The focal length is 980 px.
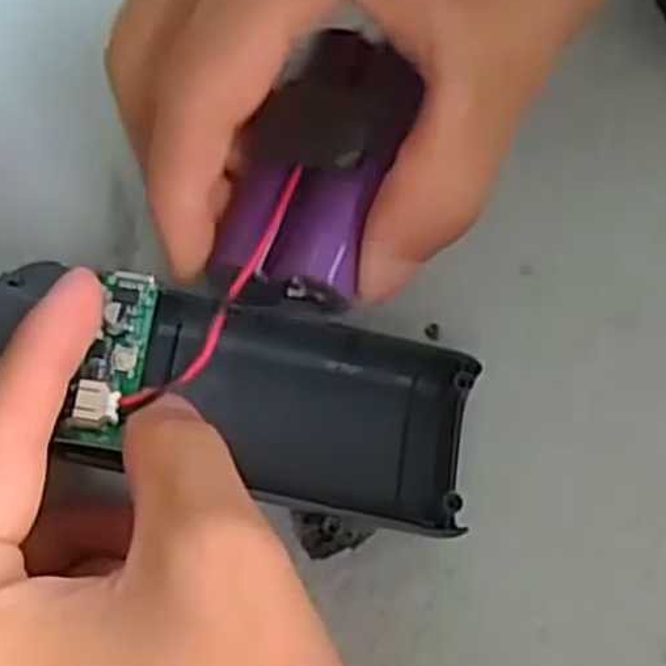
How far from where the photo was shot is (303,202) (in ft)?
0.716

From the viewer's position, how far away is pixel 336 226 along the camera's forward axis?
0.214 meters

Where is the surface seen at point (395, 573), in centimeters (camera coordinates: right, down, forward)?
(1.4, 5.4, 21.8)

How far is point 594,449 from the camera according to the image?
0.232 meters

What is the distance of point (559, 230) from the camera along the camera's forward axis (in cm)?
25.0

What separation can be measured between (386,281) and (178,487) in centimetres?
7.2

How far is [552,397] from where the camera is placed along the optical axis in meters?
0.236

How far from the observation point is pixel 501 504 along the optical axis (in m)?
0.226

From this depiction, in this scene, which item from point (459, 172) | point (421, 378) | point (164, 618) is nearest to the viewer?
point (164, 618)

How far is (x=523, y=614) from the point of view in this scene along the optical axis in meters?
0.216

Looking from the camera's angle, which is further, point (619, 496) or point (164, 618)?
point (619, 496)

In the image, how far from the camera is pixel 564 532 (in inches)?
8.85

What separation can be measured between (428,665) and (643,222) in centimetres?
11.9

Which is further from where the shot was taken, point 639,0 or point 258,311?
point 639,0

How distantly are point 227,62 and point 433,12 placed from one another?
0.039 m

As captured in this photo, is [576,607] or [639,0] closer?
[576,607]

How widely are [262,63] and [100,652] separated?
0.111 m

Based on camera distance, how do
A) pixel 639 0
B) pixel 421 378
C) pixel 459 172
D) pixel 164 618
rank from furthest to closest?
1. pixel 639 0
2. pixel 421 378
3. pixel 459 172
4. pixel 164 618

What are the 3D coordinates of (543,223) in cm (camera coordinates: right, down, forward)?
(5.0, -2.5, 25.0)

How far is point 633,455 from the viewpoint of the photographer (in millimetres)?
232

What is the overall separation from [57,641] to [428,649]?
0.099 m

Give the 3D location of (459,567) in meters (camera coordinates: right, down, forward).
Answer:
(0.028, 0.052, 0.219)
